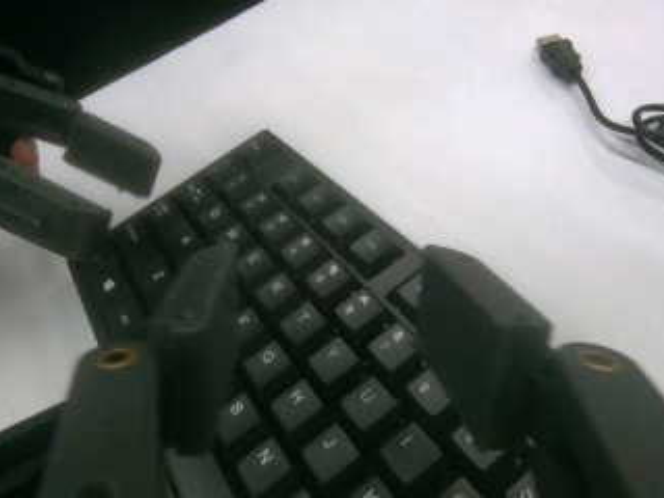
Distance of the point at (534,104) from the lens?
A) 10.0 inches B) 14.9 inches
A) 10.0 inches
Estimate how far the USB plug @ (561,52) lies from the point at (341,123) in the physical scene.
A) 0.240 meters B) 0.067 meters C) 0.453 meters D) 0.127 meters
D) 0.127 meters
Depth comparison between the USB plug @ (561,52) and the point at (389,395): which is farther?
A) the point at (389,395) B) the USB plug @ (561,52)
B) the USB plug @ (561,52)
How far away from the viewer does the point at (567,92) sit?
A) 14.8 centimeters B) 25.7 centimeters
B) 25.7 centimeters
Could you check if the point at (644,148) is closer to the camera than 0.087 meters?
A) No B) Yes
A) No
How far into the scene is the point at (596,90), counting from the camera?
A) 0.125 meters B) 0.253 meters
B) 0.253 meters
